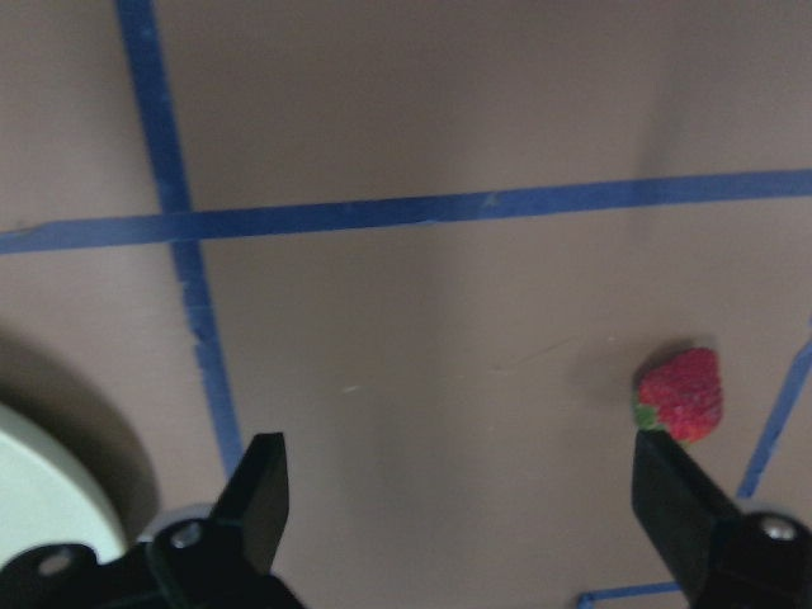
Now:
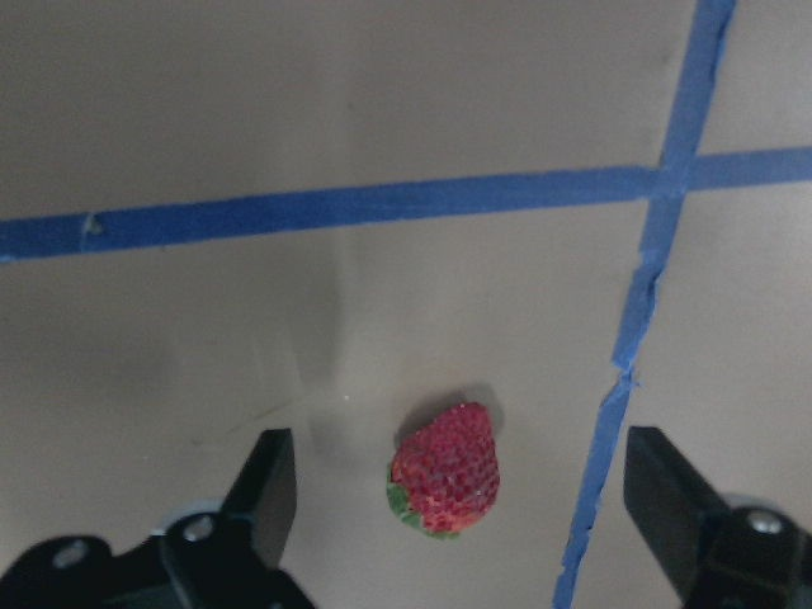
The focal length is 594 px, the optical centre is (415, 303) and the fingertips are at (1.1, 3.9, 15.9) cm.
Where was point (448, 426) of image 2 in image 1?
[691, 362]
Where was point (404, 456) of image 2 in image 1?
[653, 383]
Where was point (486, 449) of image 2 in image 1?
[719, 380]
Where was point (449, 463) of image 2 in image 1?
[694, 387]
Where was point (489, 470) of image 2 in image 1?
[720, 395]
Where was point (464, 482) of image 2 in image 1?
[705, 402]
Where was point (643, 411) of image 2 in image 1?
out of view
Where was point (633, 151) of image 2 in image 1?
out of view
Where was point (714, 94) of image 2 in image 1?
out of view
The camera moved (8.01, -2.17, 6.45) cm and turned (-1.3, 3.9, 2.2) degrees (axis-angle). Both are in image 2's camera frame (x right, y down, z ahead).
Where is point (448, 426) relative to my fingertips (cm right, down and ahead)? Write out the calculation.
Match in image 1: (691, 362)
Lens distortion: small
Without the rotation = (691, 362) rotated by (1.3, -3.9, -2.2) degrees = (645, 337)
Parallax in x = 645 - 448 = 197 px
Pixels from centre = 645 - 415 = 230 px
Depth = (focal length * move right - pixels from centre * move ahead) / parallax = (594 * 8.01 - 230 * 6.45) / 197 = (4757.94 - 1483.5) / 197 = 3274.44 / 197 = 16.6 cm
Right of the camera = (x - centre x) * depth / focal length = (448 - 415) * 16.6 / 594 = 0.9 cm
Down from the camera = (y - centre y) * depth / focal length = (426 - 303) * 16.6 / 594 = 3.4 cm
Offset = (right, down, depth) - fingertips = (0.9, 3.4, 16.6) - (1.1, 3.9, 15.9) = (-0.2, -0.5, 0.7) cm
Is that point where the fingertips would close? maybe
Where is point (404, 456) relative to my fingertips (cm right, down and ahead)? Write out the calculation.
Match in image 1: (653, 383)
Lens distortion: small
Without the rotation = (653, 383) rotated by (1.3, -3.9, -2.2) degrees = (609, 359)
Parallax in x = 609 - 404 = 205 px
Pixels from centre = 609 - 415 = 194 px
Depth = (focal length * move right - pixels from centre * move ahead) / parallax = (594 * 8.01 - 194 * 6.45) / 205 = (4757.94 - 1251.3) / 205 = 3506.64 / 205 = 17.1 cm
Right of the camera = (x - centre x) * depth / focal length = (404 - 415) * 17.1 / 594 = -0.3 cm
Down from the camera = (y - centre y) * depth / focal length = (456 - 303) * 17.1 / 594 = 4.4 cm
Offset = (right, down, depth) - fingertips = (-0.3, 4.4, 17.1) - (1.1, 3.9, 15.9) = (-1.4, 0.5, 1.2) cm
Is that point where the fingertips would close? maybe
